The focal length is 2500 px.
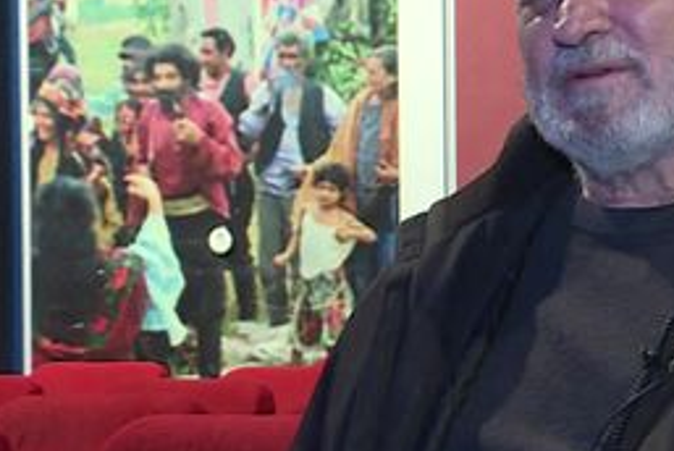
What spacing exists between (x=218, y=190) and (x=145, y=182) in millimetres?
372

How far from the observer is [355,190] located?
10.9m

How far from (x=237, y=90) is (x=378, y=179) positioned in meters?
0.79

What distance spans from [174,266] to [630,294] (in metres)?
8.79

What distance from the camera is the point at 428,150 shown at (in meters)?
10.5

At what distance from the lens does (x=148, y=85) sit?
11332 mm

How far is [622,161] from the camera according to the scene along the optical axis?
265 centimetres

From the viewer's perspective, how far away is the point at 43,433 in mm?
5411

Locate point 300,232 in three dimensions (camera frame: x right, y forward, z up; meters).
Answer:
(-0.16, 11.04, -0.03)

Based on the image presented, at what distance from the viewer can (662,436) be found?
7.80 feet

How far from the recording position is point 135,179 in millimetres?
11372

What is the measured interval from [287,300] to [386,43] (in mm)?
1226

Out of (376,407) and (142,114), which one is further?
(142,114)

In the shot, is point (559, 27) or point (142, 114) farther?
point (142, 114)

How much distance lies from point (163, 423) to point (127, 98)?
25.9ft

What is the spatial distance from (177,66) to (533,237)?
863cm

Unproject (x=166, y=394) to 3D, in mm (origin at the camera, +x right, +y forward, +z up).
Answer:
(-391, 5760, -389)

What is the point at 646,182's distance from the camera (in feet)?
8.77

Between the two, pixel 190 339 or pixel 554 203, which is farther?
pixel 190 339

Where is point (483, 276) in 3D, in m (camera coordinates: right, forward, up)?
(0.16, 2.65, -0.05)

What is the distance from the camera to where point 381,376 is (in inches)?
102
